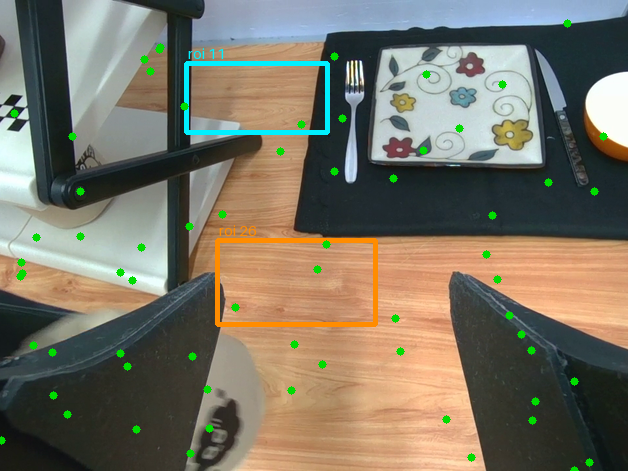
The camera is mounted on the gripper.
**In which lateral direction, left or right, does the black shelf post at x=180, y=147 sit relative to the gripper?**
left

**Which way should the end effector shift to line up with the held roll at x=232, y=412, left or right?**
left

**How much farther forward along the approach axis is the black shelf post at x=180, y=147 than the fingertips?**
26cm

